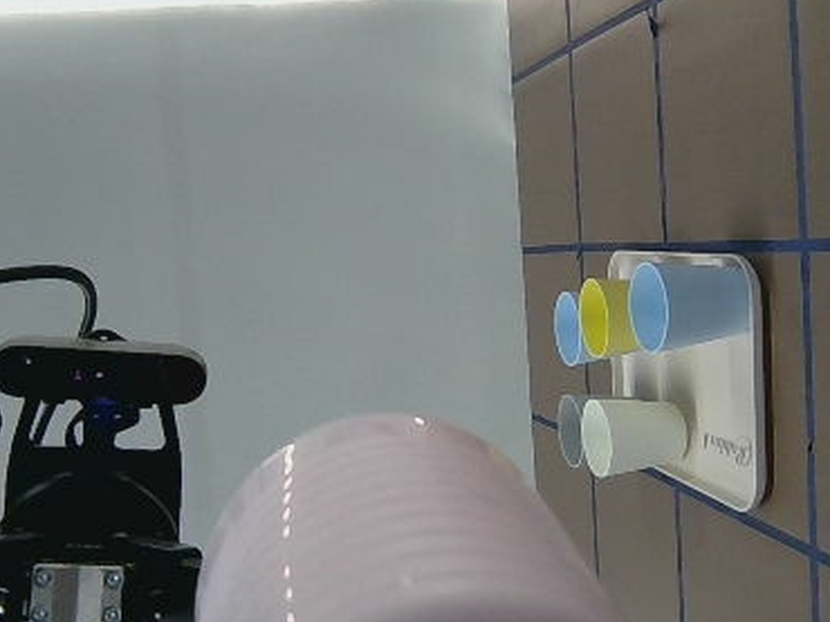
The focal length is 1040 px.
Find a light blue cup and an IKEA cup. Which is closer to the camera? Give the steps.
Light blue cup: pixel (680, 304), depth ≈ 83.6 cm
IKEA cup: pixel (631, 434), depth ≈ 99.5 cm
Depths: 83.6 < 99.5
Closer to the camera: light blue cup
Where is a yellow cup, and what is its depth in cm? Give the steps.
Position in the image: (606, 322)
Opposite edges: (600, 280), (614, 355)
Span in the image = √((614 - 600)² + (355 - 280)²) = 76 px
Real span ≈ 7.2 cm
Depth = focal length × real span / span in the image = 1040 × 7.2 / 76 = 98.5 cm
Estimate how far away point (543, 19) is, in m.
1.316
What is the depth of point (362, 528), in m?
0.142
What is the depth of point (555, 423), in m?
1.403
